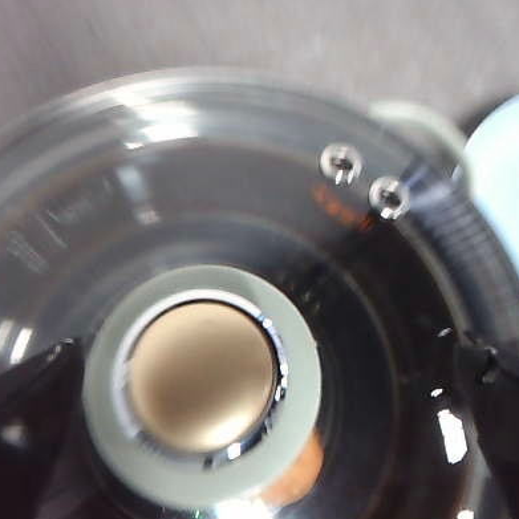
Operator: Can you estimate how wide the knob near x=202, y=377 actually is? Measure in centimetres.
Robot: 4.0 cm
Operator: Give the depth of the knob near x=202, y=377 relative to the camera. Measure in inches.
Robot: 6.4 in
